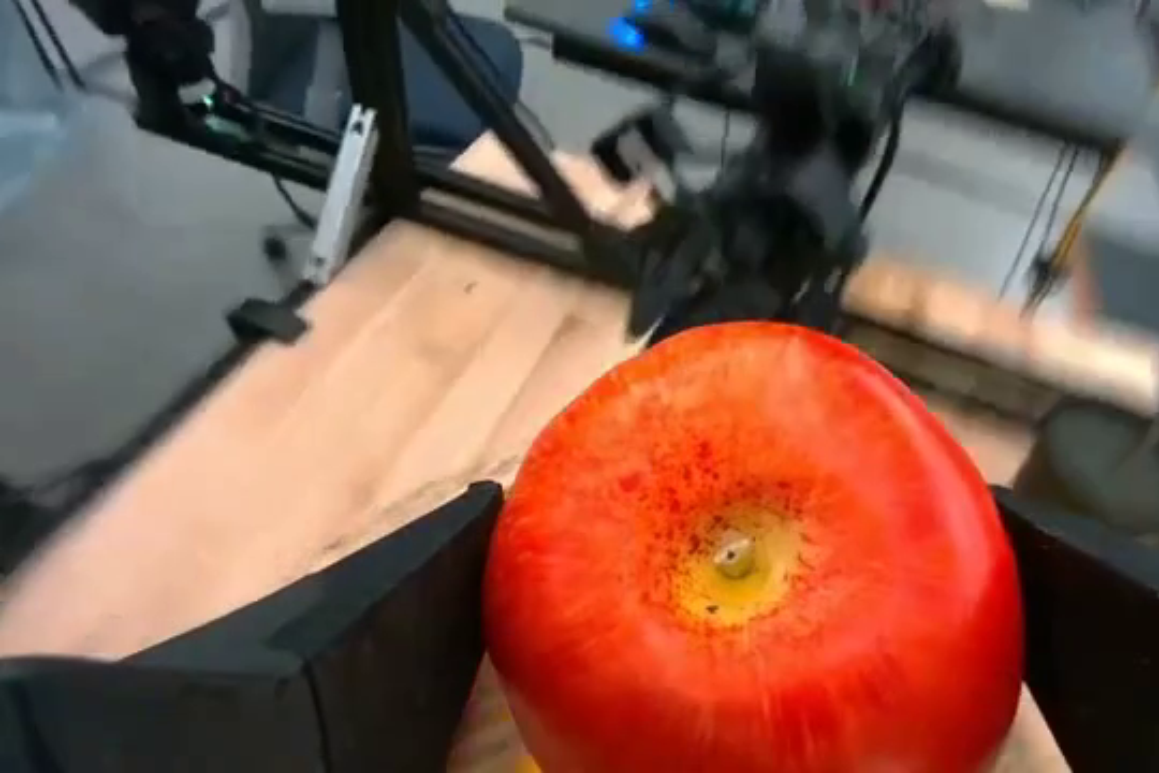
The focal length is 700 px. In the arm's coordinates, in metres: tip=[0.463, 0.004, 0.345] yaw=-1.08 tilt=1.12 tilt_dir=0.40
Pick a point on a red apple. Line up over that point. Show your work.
Red apple: at (756, 600)
Going straight down, the gripper lands at: (748, 508)
Error right in the picture ≈ -0.005 m
Error up in the picture ≈ -0.024 m
Picture right, in the arm's axes = (cos(yaw), sin(yaw)) = (cos(-1.08), sin(-1.08)) = (0.471, -0.882)
Picture up, in the arm's axes = (-sin(yaw), cos(yaw)) = (0.882, 0.471)
Move = error right * picture right + error up * picture up = -0.005 * (0.471, -0.882) + (-0.024) * (0.882, 0.471) = (-0.024, -0.007) m
Goal = tip + move = (0.463, 0.004) + (-0.024, -0.007) = (0.439, -0.003) m
Distance to move = sqrt((-0.024)^2 + (-0.007)^2) = 0.025 m
Lined up to begin with (within 0.02 m)? 0.025 >= 0.02, so no
